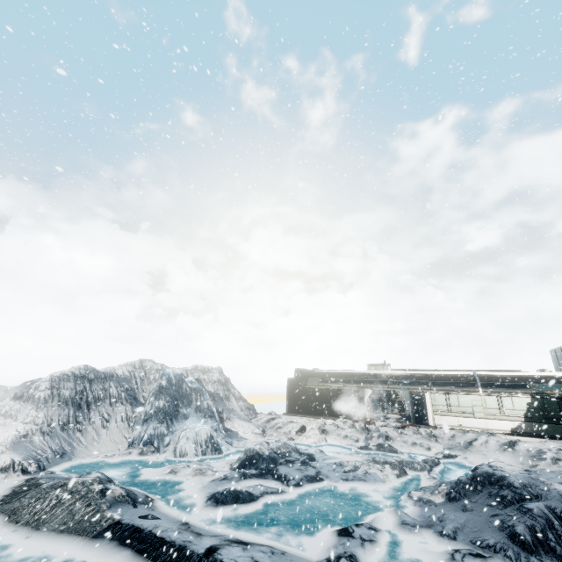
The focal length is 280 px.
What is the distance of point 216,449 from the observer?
17.7 metres

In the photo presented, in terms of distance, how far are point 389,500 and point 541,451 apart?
40.5 ft

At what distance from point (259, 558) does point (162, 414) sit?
15.9 m

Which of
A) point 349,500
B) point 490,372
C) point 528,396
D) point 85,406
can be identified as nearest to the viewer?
point 349,500

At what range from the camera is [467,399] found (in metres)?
23.2

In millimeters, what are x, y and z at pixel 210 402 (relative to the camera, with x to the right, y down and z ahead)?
(-5998, 10320, 23844)

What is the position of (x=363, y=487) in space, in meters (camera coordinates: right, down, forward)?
(3.79, 9.56, 12.98)

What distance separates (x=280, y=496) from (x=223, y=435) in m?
11.1

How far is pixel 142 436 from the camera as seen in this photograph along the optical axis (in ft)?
60.1

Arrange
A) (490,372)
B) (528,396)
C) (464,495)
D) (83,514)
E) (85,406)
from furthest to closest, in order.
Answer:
(490,372), (528,396), (85,406), (464,495), (83,514)

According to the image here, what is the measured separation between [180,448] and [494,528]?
50.6ft

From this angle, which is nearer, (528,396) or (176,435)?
(176,435)

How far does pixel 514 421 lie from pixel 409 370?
35.6ft

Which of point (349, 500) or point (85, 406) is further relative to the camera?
point (85, 406)

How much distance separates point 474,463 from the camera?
677 inches

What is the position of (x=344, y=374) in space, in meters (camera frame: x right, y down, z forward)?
(7.08, 10.40, 31.25)

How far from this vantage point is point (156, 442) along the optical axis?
18141 mm

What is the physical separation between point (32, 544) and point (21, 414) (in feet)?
38.4

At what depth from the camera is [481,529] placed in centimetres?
885

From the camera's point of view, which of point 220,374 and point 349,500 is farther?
point 220,374

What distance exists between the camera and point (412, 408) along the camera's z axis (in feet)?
81.8

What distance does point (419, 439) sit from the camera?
20.9 metres

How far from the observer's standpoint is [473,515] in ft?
31.2
